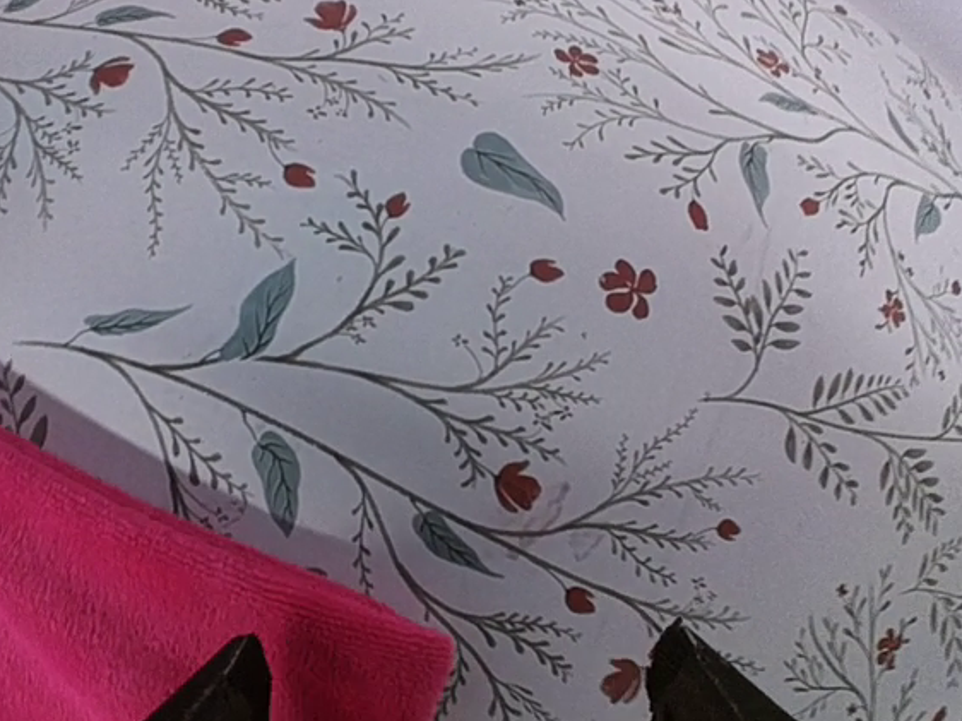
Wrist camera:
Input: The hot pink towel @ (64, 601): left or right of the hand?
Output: left
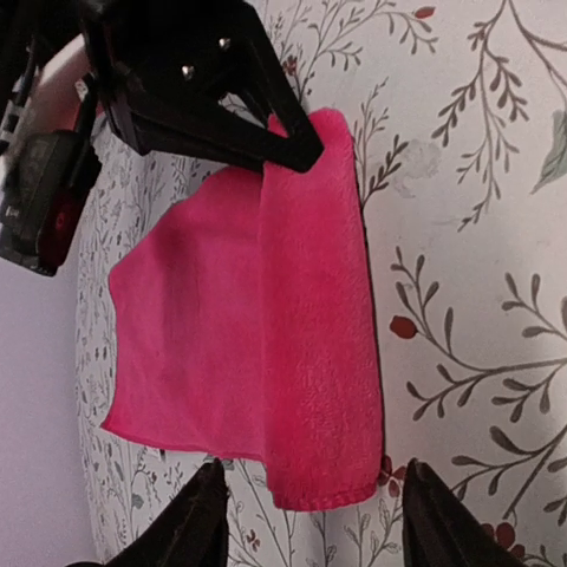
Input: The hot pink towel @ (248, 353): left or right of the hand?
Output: left
